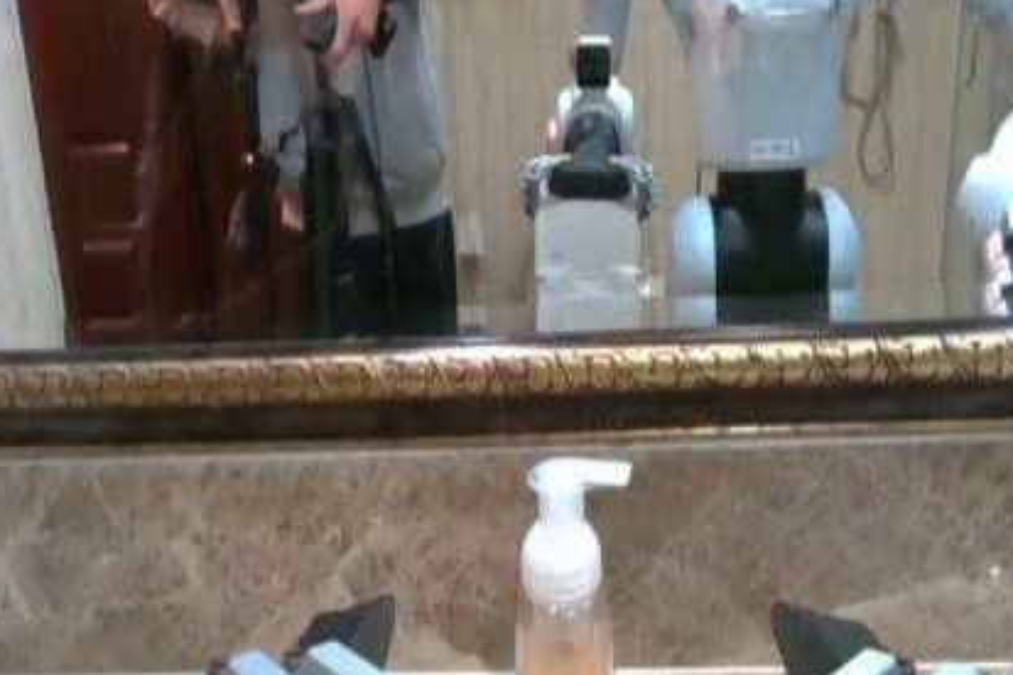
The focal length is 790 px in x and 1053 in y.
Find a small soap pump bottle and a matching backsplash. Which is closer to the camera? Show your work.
Small soap pump bottle: at (565, 624), depth: about 39.0 cm
Matching backsplash: at (989, 543), depth: about 48.6 cm
Comparison: 39.0 < 48.6
Closer: small soap pump bottle
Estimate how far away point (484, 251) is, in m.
2.791
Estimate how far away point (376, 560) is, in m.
0.511
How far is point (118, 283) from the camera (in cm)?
173.5
